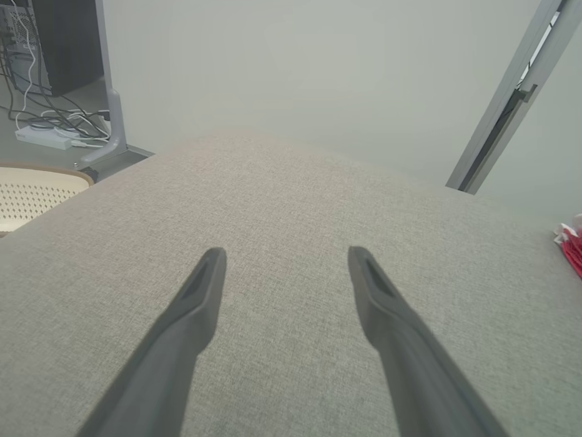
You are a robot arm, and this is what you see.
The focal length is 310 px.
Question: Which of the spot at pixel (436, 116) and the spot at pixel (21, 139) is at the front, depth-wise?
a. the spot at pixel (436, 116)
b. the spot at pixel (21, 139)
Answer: a. the spot at pixel (436, 116)

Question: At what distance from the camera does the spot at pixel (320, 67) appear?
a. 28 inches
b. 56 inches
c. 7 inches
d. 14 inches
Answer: a. 28 inches

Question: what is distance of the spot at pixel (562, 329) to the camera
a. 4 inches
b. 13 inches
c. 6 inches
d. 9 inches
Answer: d. 9 inches

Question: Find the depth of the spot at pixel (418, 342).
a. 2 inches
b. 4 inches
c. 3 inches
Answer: c. 3 inches

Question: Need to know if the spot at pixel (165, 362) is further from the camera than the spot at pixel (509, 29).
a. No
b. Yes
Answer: a. No

